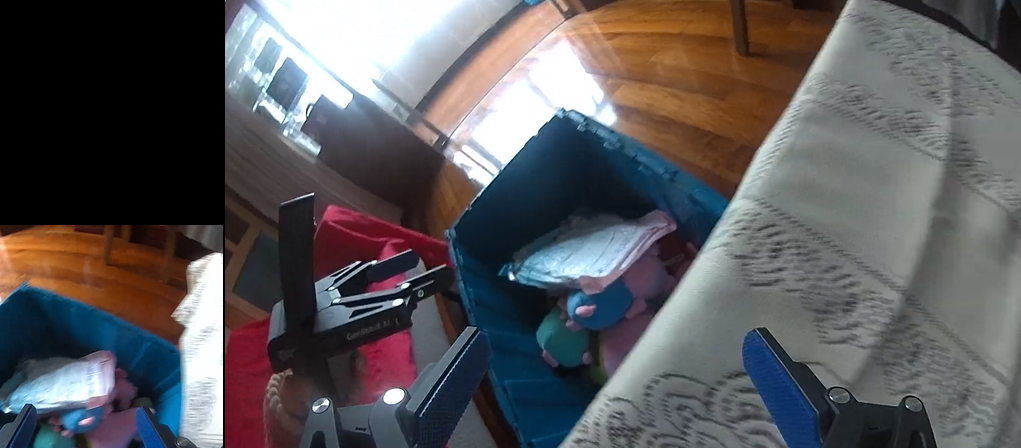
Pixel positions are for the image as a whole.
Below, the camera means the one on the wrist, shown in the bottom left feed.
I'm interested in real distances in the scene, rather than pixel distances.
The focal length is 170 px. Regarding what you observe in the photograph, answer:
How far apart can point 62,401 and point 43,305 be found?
0.289 metres

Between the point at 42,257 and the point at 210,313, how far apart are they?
1.205 metres

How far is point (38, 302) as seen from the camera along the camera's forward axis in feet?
1.585

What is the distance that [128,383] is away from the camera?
1.717 feet

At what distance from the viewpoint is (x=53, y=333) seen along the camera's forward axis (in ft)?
1.835

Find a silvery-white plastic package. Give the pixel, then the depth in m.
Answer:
(62, 383), 0.406 m

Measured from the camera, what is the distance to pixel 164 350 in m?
0.386

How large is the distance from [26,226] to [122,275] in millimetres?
1614

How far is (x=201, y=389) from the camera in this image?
10.01 inches

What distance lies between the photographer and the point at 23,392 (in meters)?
0.383

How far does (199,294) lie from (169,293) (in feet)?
1.673

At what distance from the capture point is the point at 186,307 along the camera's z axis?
56.5cm

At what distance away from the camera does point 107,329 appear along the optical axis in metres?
0.433

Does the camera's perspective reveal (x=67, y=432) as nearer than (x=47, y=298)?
Yes

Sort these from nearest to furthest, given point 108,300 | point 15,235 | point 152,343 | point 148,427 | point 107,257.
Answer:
point 148,427 → point 152,343 → point 108,300 → point 107,257 → point 15,235

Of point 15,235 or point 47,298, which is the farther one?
point 15,235

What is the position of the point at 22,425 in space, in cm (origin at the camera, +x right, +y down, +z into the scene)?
(-4.9, 4.9, 7.8)

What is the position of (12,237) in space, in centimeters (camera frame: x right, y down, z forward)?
(-101.9, -116.6, 145.9)

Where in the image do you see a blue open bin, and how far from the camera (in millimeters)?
(40,330), 567 millimeters
